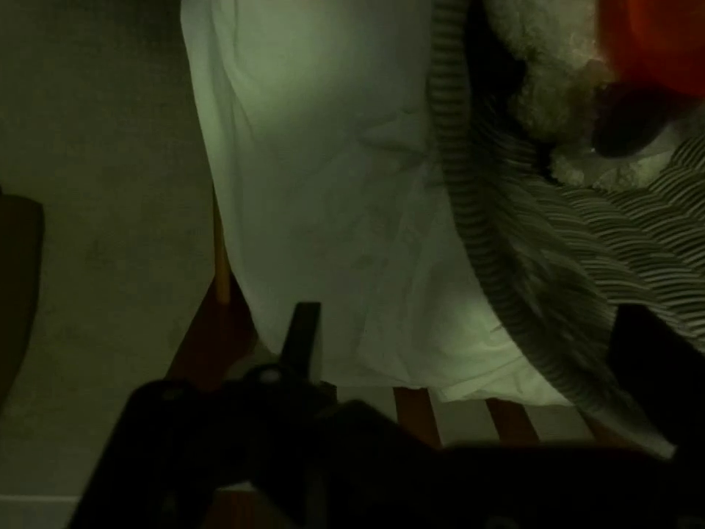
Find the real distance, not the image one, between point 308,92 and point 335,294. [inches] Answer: 6.3 in or so.
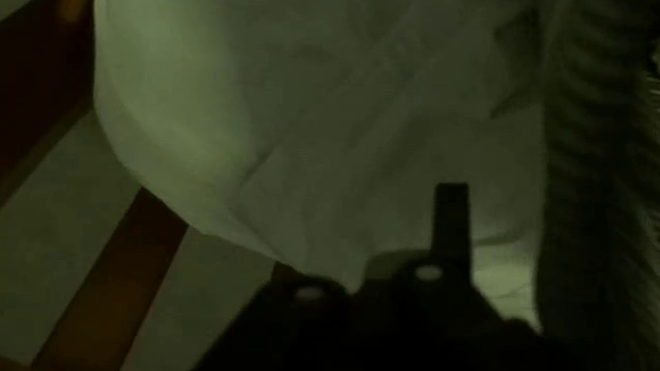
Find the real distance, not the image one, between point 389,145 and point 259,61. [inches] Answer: 3.0 in or so.
